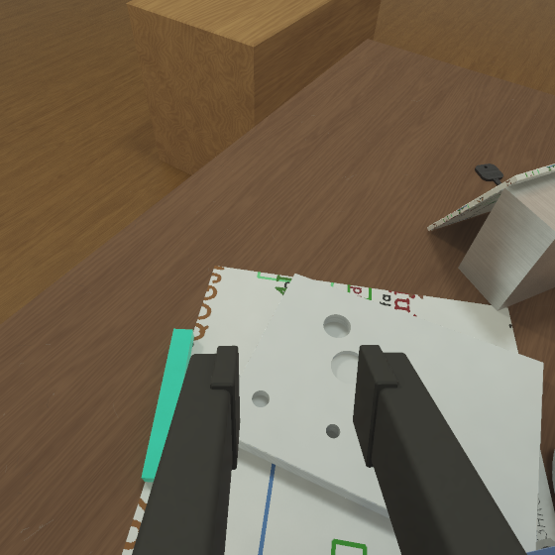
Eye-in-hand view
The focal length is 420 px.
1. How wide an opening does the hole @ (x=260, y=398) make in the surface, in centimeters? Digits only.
1.2
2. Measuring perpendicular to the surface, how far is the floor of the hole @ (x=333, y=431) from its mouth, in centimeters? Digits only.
1.2
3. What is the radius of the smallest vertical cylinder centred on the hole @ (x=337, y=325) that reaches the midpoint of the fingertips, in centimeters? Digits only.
12.6
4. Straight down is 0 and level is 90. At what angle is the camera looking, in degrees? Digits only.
38
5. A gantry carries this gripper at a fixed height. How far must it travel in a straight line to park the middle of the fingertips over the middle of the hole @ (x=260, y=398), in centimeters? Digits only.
6.2
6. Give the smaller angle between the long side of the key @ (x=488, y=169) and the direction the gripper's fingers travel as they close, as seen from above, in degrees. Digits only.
77
